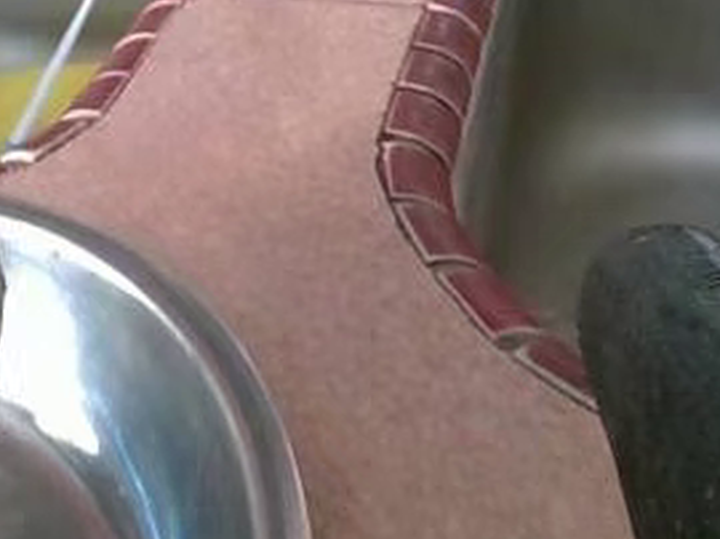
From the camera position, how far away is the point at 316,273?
0.193m

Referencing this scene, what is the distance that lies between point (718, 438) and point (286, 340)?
106mm

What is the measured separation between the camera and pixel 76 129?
23.2 centimetres

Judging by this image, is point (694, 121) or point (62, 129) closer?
point (62, 129)

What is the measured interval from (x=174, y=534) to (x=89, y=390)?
0.090 ft

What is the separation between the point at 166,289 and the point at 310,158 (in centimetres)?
7.6

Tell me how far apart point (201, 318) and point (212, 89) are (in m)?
0.108

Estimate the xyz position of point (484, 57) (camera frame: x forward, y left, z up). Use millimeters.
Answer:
(273, -30, 53)

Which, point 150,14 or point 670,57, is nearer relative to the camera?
point 150,14

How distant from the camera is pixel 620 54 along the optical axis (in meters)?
0.458

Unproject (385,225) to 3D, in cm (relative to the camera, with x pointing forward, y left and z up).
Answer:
(20.4, -0.4, 0.9)

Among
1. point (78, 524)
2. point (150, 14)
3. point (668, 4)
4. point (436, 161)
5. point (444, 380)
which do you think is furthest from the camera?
point (668, 4)

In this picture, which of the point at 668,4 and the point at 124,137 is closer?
the point at 124,137

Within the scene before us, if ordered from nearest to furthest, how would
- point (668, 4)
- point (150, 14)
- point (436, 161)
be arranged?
point (436, 161), point (150, 14), point (668, 4)

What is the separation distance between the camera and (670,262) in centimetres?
9.4

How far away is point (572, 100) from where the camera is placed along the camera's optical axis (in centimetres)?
46.5

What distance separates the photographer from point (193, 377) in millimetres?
141

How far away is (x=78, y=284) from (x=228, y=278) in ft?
0.134

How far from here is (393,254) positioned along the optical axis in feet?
0.646

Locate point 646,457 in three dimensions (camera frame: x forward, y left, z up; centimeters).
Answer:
(9.2, -2.3, -1.5)

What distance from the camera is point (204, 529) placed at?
0.134 meters

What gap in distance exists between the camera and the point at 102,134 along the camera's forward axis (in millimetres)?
229

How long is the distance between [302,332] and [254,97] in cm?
7.9
